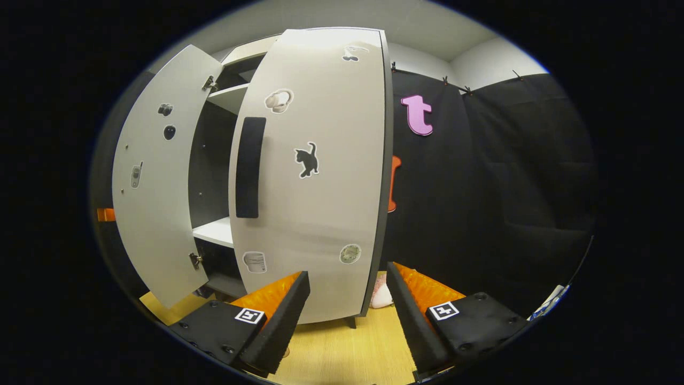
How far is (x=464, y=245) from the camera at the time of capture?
2.658ft

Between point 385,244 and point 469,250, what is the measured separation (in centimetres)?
56.1

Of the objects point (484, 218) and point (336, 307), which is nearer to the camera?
point (336, 307)

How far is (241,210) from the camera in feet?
0.58

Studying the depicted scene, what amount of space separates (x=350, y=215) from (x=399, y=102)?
883 mm

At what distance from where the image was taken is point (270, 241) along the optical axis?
0.798 feet

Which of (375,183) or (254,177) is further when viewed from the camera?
(375,183)

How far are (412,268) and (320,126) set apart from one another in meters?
0.95

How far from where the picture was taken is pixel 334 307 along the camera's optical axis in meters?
0.32

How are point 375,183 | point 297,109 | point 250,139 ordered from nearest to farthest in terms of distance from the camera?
point 250,139 < point 297,109 < point 375,183

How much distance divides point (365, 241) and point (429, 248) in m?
0.73

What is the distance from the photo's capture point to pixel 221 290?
327 millimetres

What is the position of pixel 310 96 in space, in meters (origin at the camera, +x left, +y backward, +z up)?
(0.053, -0.234, 0.190)

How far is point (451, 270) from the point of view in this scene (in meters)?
0.83

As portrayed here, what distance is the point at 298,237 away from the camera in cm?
26.2

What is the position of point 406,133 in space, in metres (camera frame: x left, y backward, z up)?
(-0.345, -0.805, 0.381)

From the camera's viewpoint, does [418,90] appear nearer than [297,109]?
No

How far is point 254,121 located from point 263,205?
135 millimetres

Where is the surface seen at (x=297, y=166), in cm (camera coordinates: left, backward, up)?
(6.6, -24.5, 5.2)

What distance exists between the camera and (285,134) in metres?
0.23

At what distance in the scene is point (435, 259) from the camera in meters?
0.83

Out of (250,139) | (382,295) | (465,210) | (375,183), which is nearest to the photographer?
(250,139)

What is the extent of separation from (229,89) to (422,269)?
1.29 m
